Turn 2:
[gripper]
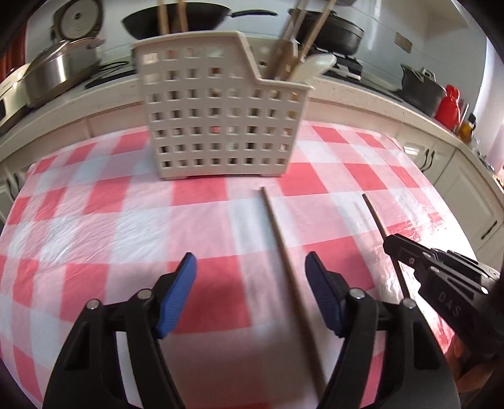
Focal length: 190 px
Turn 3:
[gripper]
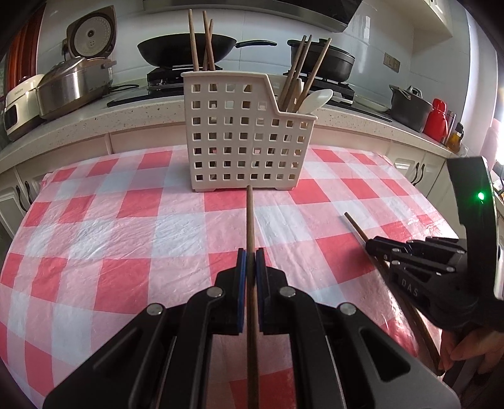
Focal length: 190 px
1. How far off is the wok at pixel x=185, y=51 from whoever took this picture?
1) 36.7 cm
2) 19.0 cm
1) 36.7 cm
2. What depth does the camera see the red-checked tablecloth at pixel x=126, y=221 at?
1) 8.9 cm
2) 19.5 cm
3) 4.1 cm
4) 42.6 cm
2) 19.5 cm
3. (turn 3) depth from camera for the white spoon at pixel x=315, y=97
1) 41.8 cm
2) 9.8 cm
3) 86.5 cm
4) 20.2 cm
4) 20.2 cm
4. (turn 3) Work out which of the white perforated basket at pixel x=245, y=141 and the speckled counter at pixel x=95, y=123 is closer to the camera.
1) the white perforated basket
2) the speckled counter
1) the white perforated basket
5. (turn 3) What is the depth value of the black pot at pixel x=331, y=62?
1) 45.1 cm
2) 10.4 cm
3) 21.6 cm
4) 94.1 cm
1) 45.1 cm
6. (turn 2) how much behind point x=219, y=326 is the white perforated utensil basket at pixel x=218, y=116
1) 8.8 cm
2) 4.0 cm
2) 4.0 cm
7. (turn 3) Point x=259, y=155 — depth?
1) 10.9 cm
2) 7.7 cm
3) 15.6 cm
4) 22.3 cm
4) 22.3 cm
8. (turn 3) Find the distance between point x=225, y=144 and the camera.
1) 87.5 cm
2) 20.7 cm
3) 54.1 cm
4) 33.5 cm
2) 20.7 cm
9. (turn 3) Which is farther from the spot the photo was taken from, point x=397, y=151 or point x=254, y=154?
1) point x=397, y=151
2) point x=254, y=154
1) point x=397, y=151
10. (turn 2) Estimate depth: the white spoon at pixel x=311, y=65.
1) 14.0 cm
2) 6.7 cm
1) 14.0 cm
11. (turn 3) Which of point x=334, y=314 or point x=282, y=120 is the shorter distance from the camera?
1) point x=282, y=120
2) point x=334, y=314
2) point x=334, y=314
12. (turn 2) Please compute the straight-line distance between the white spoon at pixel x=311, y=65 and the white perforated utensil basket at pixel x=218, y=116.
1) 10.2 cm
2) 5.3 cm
1) 10.2 cm
